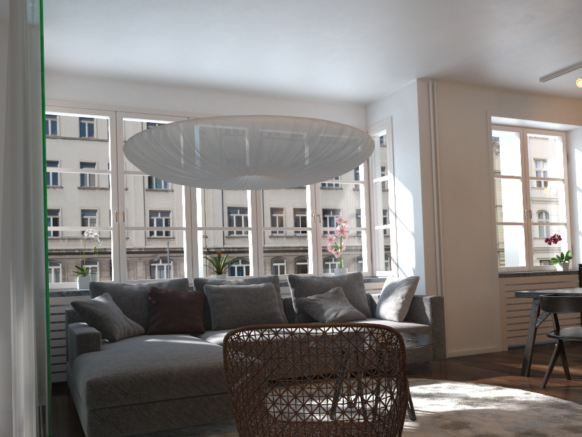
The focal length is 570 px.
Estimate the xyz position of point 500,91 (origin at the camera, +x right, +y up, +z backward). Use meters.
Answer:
(2.26, 1.36, -6.20)

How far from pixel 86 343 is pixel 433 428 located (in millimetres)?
2220

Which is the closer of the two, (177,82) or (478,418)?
(478,418)

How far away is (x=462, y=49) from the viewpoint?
504 centimetres

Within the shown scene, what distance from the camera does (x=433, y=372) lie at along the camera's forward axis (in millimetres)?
4810

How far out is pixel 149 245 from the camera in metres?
58.2

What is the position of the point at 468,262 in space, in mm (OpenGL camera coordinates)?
(1824, -450, -5806)

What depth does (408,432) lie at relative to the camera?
299 centimetres

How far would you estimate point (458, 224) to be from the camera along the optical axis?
5796mm

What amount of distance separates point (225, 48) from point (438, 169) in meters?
2.39

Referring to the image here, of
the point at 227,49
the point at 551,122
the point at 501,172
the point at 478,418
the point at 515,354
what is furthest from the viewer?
the point at 501,172

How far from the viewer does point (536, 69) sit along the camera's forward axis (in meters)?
5.62

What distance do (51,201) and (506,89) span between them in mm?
58479

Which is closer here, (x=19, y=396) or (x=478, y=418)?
(x=19, y=396)

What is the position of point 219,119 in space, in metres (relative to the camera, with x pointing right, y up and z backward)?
(-0.34, 0.46, -2.72)

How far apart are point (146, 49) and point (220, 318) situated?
7.62 feet

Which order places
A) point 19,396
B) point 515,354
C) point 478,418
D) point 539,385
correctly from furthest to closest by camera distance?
point 515,354, point 539,385, point 478,418, point 19,396

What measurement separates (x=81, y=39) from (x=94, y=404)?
9.95ft

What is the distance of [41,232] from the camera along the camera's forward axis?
6.78 ft

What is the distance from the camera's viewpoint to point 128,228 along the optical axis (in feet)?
17.7

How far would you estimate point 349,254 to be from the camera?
54817mm

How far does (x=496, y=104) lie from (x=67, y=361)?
493 centimetres

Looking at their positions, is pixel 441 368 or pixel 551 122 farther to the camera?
pixel 551 122
